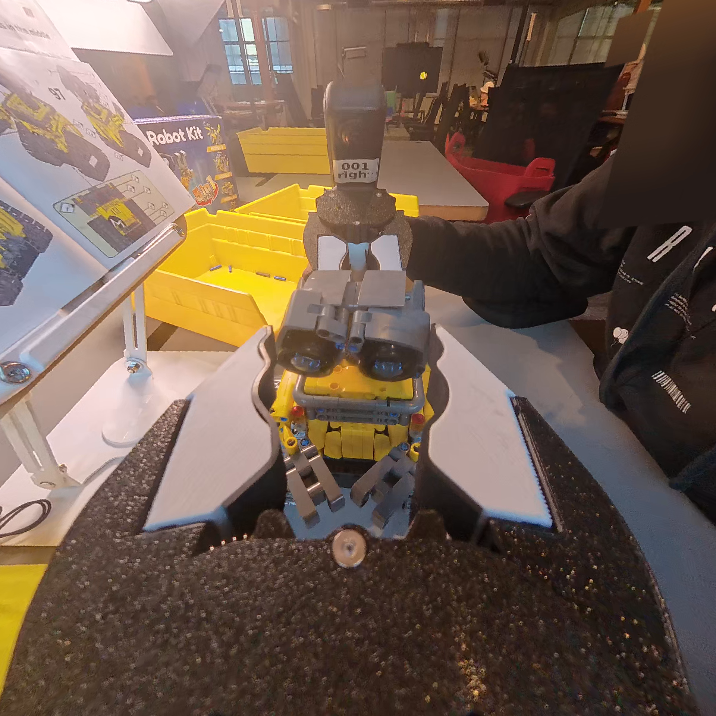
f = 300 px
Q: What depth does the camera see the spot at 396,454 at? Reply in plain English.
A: The range from the camera to the spot at 396,454 is 0.184 m.
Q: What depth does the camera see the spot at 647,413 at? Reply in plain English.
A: The range from the camera to the spot at 647,413 is 0.291 m.
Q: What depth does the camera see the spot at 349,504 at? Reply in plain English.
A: The range from the camera to the spot at 349,504 is 0.252 m.
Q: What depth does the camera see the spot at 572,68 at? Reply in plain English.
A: The range from the camera to the spot at 572,68 is 1.017 m.
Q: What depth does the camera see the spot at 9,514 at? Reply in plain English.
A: The range from the camera to the spot at 9,514 is 0.237 m.
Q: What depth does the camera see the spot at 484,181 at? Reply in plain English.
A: The range from the camera to the spot at 484,181 is 1.003 m.
